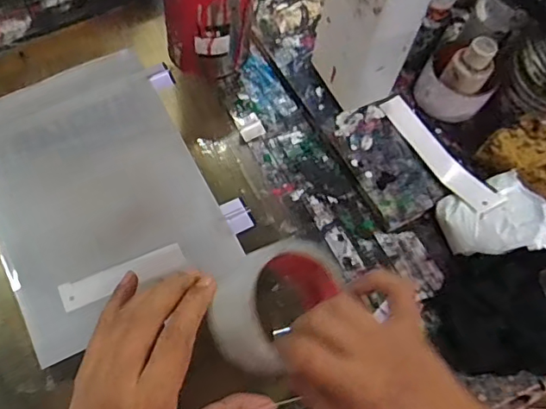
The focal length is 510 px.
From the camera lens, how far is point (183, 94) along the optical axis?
664mm

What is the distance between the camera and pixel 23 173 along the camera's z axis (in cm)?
58.1

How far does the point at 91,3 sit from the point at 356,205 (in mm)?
469

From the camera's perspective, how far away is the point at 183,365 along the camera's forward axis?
0.936 feet

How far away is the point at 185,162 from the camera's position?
2.043ft

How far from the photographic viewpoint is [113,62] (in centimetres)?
67.3

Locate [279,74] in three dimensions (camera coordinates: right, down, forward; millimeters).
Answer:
(2, -164, 682)

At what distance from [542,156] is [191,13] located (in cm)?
41.7

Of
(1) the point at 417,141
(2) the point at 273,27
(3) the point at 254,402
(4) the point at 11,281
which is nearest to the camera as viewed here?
(3) the point at 254,402

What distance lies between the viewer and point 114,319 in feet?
1.005

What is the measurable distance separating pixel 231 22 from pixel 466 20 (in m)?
0.318

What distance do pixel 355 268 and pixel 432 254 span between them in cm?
8.7

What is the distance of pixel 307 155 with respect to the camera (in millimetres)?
647

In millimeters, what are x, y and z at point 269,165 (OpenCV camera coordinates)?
(-10, -46, 637)

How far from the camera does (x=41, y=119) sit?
62.3cm

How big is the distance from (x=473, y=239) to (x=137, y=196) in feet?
1.232

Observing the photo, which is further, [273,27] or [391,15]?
[273,27]

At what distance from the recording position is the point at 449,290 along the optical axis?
575mm

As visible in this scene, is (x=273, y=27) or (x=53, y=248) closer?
(x=53, y=248)

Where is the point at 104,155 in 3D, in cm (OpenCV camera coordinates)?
(-21.3, -6.0, 61.8)

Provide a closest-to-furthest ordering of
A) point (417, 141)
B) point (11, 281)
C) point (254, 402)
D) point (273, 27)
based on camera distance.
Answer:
1. point (254, 402)
2. point (11, 281)
3. point (417, 141)
4. point (273, 27)

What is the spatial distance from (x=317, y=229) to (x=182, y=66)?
27.7 centimetres
